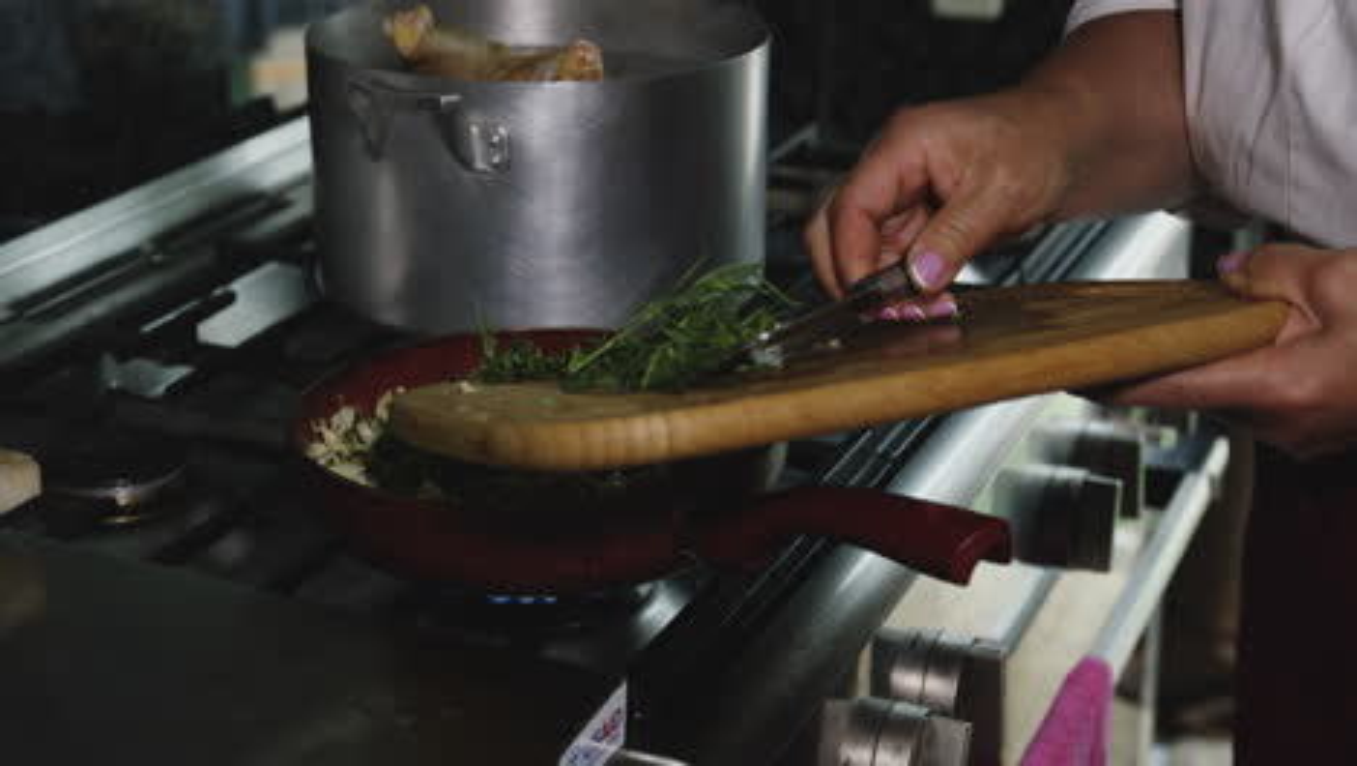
Could you check which is nearer to the camera, the red frying pan at pixel x=619, y=517 or the spot at x=592, y=123?
the red frying pan at pixel x=619, y=517
How far is the red frying pan at pixel x=619, y=517 to the pan handle at pixel x=865, y=529?
around 0.13 metres
which one closer to camera, the wooden cutting board at pixel x=853, y=378 or the spot at x=1178, y=149?
the wooden cutting board at pixel x=853, y=378
Depth check: is the pan handle at pixel x=865, y=529 in front of the spot at x=418, y=317 from the camera's point of view?
yes
How much distance separates the camera from the spot at x=630, y=628?
around 1.55 metres
